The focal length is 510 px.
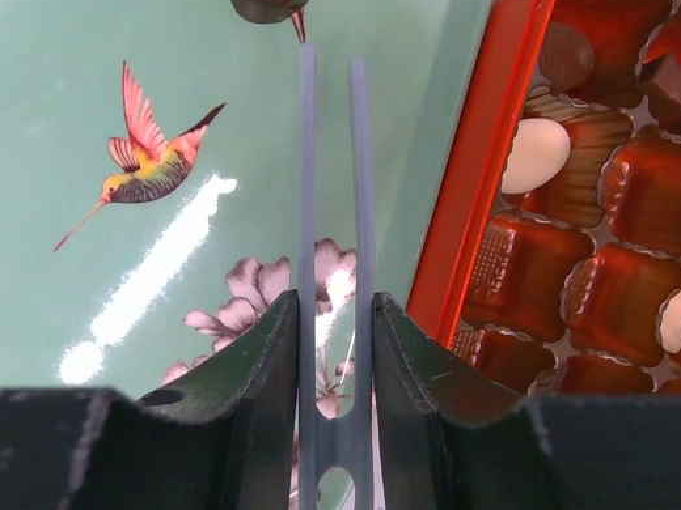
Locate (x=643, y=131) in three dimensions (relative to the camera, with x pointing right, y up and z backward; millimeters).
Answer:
(109, 45, -183)

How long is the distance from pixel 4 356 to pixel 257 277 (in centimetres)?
10.3

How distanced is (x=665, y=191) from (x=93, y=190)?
0.225 m

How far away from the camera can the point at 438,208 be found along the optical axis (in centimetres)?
19.7

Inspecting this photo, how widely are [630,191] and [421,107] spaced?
0.321 feet

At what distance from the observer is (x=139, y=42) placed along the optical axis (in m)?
0.187

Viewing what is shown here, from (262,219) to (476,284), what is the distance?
9.5 cm

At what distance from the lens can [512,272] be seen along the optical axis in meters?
0.220

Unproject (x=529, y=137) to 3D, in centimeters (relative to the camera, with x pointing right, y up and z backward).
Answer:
(7.4, 4.6, -19.9)

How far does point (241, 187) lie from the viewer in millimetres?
202

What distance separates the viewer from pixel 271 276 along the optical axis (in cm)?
20.9

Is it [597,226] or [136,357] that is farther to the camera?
[136,357]

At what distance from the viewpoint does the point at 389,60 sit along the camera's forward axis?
0.664 feet

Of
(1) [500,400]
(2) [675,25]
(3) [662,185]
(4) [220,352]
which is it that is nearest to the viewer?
(1) [500,400]

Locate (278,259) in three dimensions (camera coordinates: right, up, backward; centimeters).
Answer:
(-2.5, -0.2, -20.8)

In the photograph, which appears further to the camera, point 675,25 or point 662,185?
point 662,185

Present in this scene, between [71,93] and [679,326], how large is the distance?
10.52 inches

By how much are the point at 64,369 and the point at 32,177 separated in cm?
7.6

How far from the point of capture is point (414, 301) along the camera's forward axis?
19.8 centimetres

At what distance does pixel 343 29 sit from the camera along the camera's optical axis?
7.79 inches

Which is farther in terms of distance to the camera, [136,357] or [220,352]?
[136,357]

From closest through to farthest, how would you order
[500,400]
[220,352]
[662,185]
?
[500,400] < [220,352] < [662,185]

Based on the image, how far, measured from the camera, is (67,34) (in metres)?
0.183
